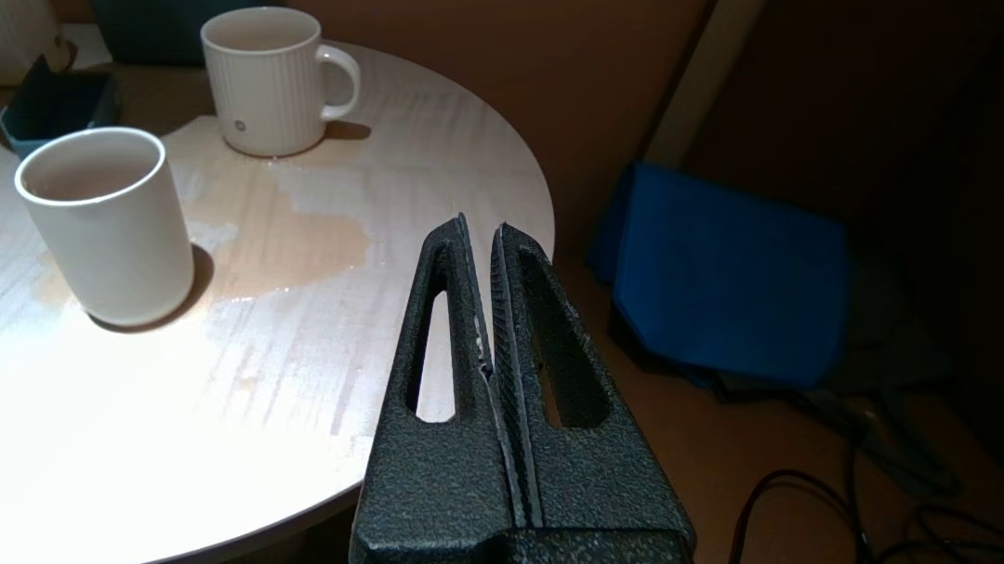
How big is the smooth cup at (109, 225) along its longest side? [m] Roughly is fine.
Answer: Probably 0.12m.
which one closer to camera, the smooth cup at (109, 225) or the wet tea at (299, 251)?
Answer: The smooth cup is closer.
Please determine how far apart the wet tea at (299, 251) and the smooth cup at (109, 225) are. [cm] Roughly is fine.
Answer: Just about 14cm.
